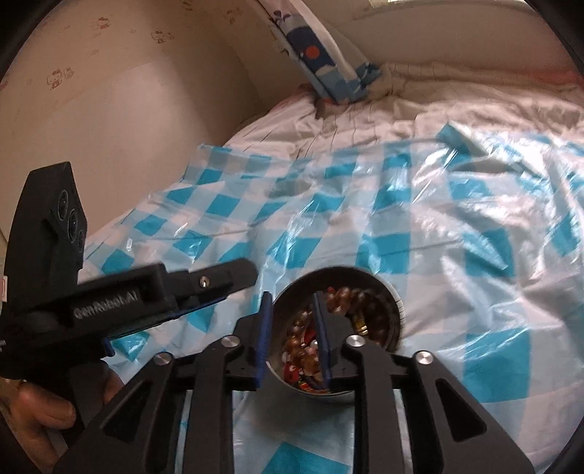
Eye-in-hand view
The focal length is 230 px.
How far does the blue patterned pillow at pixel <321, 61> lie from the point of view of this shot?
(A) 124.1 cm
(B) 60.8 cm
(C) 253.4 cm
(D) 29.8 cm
B

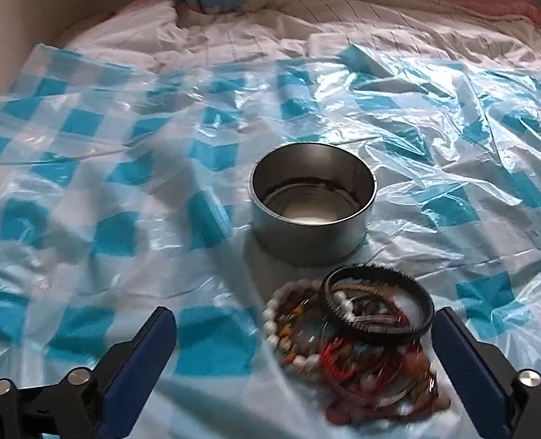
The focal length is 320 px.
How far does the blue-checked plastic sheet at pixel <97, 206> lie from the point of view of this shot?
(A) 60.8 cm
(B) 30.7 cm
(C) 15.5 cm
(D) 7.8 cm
B

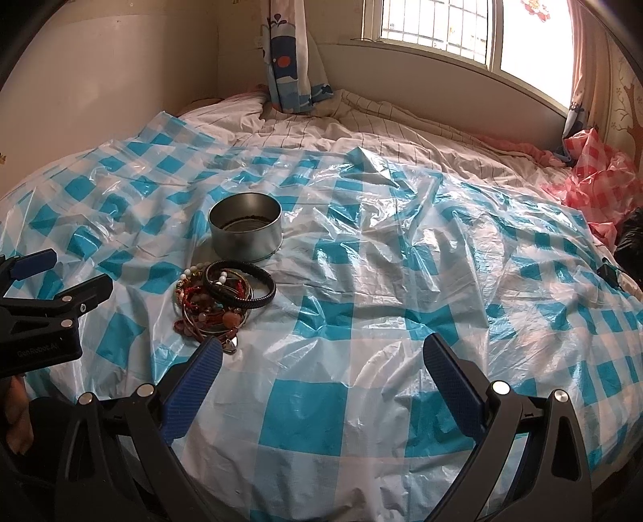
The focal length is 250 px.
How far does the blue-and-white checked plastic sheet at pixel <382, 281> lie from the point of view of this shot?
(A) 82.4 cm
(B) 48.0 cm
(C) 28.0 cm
C

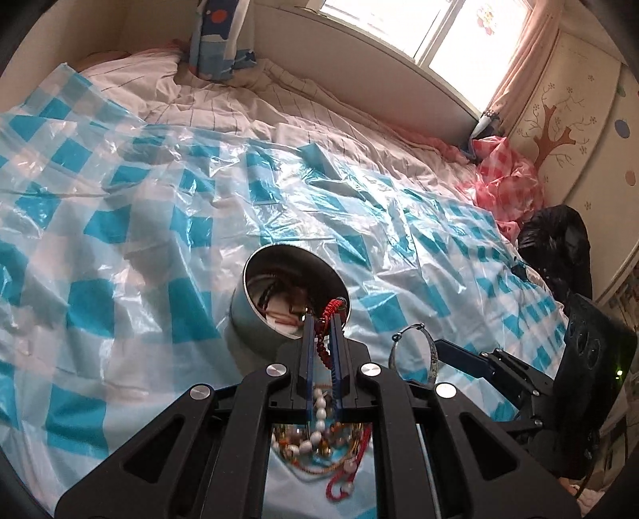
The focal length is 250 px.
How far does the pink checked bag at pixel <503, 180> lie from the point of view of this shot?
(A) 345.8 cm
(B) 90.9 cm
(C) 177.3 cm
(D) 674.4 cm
B

